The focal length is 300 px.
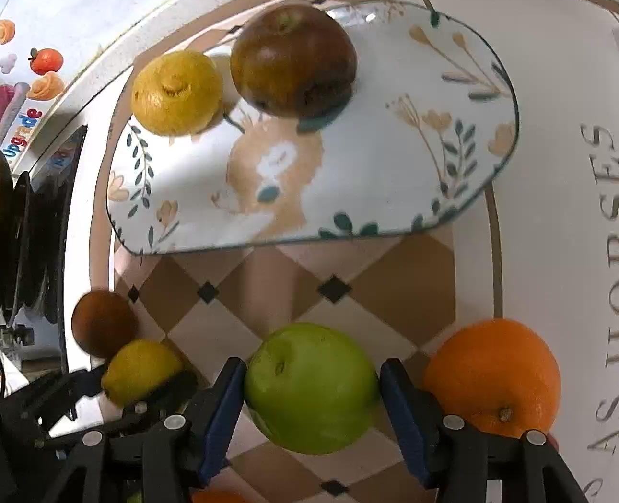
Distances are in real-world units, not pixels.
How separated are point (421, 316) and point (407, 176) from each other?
6.9cm

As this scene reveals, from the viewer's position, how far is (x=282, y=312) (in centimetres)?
16.1

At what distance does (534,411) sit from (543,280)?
7.0cm

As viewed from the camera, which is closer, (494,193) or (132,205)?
(494,193)

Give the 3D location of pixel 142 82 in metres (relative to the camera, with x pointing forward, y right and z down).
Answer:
(0.141, -0.102, -0.109)

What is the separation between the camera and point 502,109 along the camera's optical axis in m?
0.108

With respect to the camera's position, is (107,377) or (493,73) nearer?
(493,73)

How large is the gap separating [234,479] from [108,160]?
1.066 ft

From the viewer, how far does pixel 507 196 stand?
0.126m

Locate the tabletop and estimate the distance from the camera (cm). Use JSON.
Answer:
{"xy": [338, 293], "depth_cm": 15.1}

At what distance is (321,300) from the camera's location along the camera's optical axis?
154 mm

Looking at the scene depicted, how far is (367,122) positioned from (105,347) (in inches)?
8.91

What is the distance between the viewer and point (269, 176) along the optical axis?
0.546ft

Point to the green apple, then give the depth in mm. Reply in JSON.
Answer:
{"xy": [310, 386], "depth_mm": 87}

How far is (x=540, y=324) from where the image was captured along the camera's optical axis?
11.1 centimetres

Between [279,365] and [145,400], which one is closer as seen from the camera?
[279,365]

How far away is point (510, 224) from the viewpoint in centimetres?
12.4

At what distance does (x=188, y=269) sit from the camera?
0.624 ft

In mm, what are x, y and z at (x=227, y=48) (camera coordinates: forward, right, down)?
(178, -60, -154)
